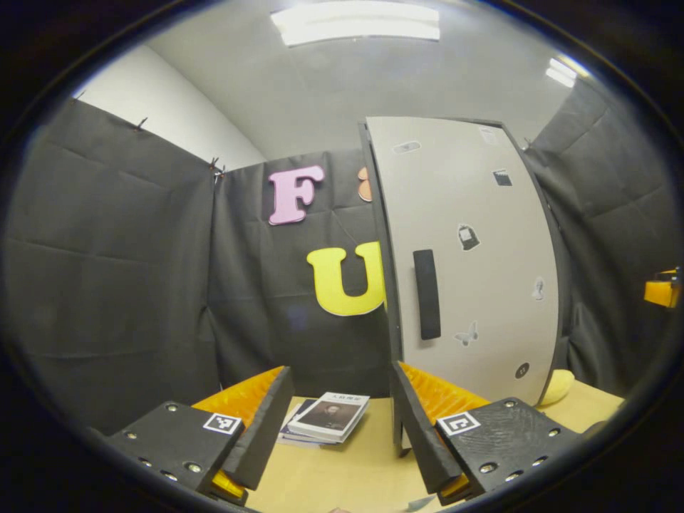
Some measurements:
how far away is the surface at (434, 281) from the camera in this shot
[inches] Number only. 14.8
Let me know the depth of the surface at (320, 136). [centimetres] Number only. 278.7
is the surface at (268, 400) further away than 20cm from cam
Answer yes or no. no
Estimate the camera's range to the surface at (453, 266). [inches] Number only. 15.4
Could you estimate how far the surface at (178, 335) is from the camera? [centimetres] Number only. 73.9
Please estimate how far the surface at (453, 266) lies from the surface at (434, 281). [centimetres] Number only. 5.6
